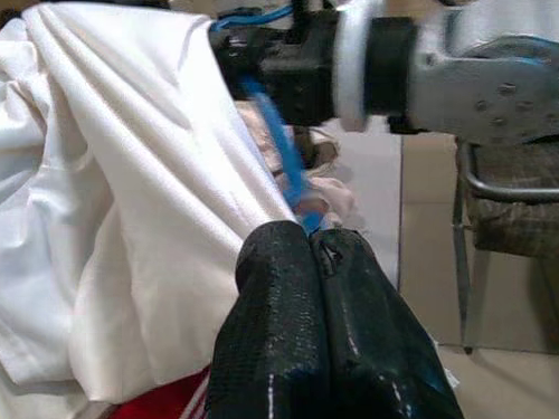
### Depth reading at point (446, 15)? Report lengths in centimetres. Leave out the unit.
20.7

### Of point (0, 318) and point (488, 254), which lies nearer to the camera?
point (0, 318)

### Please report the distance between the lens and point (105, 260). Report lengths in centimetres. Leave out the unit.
21.1

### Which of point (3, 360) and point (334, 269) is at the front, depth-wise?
point (334, 269)

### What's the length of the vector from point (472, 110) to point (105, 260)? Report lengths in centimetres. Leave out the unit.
17.8

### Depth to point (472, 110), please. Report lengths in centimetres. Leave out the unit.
20.0

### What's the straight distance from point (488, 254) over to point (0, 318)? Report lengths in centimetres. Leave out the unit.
77.6

